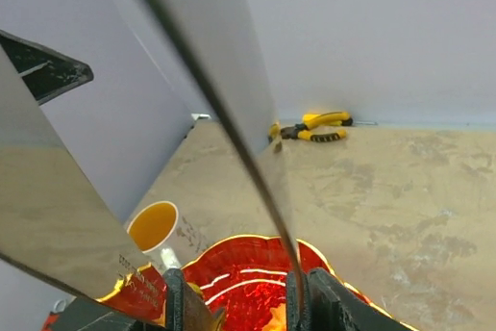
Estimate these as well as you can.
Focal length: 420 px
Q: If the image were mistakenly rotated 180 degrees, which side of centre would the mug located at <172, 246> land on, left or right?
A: right
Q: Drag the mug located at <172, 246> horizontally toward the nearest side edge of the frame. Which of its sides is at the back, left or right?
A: right
